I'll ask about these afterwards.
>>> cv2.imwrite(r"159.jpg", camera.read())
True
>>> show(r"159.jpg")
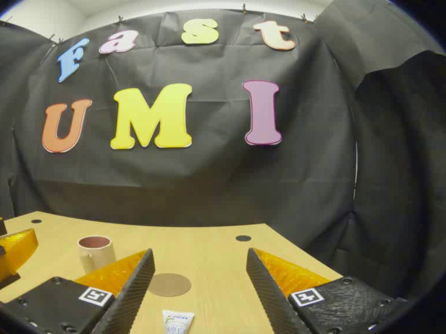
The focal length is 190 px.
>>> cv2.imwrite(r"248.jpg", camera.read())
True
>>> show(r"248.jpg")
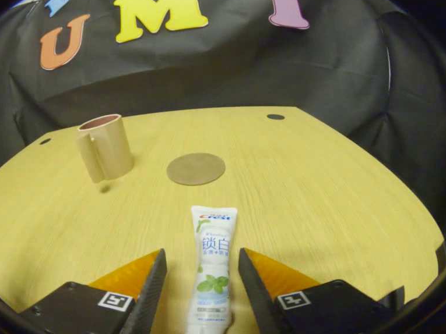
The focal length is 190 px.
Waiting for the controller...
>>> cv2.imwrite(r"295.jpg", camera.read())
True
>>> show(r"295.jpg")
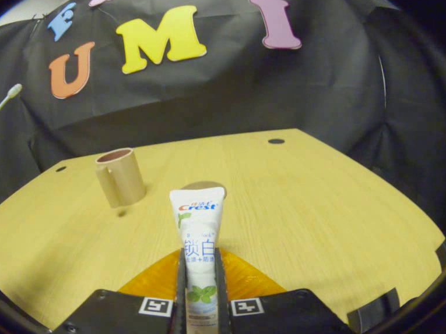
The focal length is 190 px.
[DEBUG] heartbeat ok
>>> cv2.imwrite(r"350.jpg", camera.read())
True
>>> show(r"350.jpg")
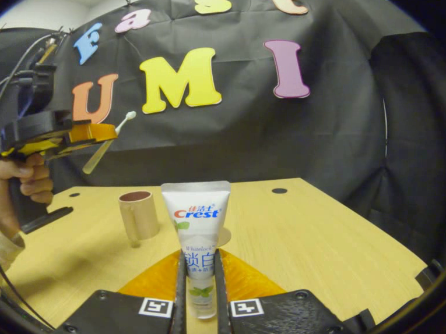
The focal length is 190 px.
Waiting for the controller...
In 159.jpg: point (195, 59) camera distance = 74.1 centimeters.
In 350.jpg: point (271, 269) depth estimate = 22.5 centimeters.
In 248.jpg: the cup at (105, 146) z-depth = 22.8 centimeters.
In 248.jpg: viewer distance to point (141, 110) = 61.7 centimeters.
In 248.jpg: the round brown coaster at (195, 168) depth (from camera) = 28.1 centimeters.
